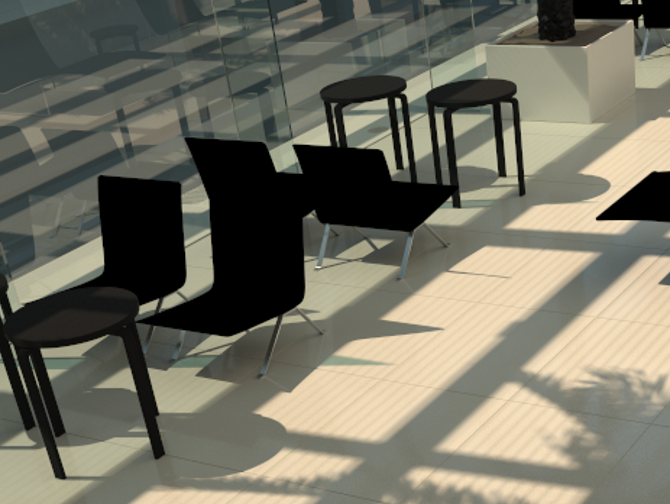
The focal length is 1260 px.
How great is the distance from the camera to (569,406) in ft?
21.5

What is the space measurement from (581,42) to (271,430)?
5.98 m

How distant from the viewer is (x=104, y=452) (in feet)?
22.5

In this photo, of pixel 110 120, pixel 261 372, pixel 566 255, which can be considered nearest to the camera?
pixel 261 372

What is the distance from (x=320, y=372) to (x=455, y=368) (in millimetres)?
795

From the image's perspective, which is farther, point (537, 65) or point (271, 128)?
point (537, 65)

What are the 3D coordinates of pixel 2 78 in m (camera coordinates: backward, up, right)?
(-8.39, 1.01, -2.02)

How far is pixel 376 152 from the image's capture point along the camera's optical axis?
8317mm

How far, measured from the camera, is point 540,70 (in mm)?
11521

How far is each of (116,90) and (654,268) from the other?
3831 millimetres

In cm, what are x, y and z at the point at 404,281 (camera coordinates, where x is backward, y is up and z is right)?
(-856, -20, 46)

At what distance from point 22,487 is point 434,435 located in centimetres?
216

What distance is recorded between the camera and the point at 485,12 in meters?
13.2

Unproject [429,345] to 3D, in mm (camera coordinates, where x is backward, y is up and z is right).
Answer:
(-7546, -543, 554)

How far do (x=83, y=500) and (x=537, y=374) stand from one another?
2.53 metres

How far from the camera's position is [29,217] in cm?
860

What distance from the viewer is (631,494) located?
566cm

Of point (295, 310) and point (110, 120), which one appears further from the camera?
point (110, 120)

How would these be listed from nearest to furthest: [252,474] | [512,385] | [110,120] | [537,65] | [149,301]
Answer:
[252,474]
[512,385]
[149,301]
[110,120]
[537,65]

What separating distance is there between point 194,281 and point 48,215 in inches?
41.7

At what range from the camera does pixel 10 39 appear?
8436mm

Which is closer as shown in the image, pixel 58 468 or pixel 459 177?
pixel 58 468

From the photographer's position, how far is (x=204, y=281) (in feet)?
29.8
